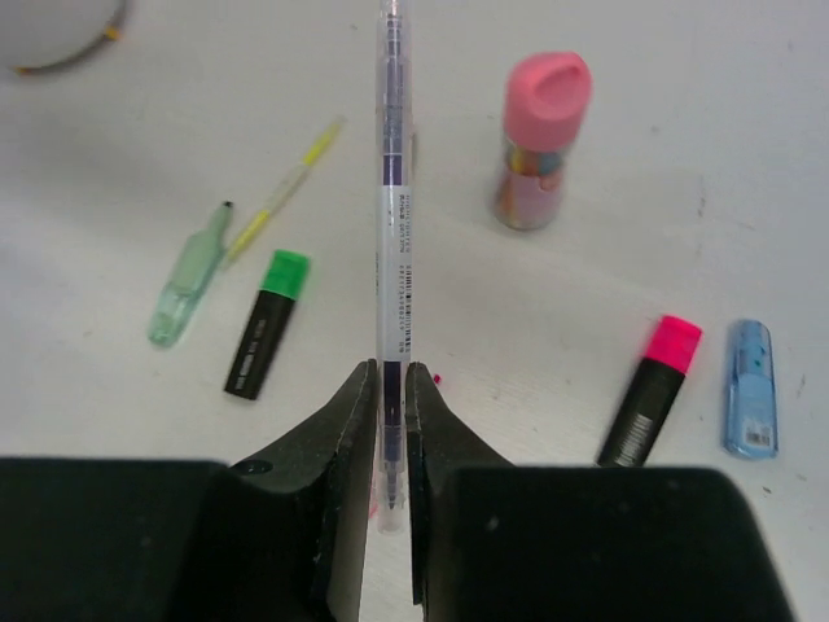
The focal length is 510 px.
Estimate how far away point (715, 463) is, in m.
0.302
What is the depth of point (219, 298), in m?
0.368
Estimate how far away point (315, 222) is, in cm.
38.1
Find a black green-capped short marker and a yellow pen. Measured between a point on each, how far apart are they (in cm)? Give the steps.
Black green-capped short marker: at (286, 275), depth ≈ 35.3 cm
Yellow pen: at (294, 178), depth ≈ 39.2 cm
Gap across the image ≈ 7.9 cm
Depth gap = 39.2 - 35.3 = 3.9 cm
Straight-line distance = √(gap across the image² + depth gap²) = √(7.9² + 3.9²) = 8.8 cm
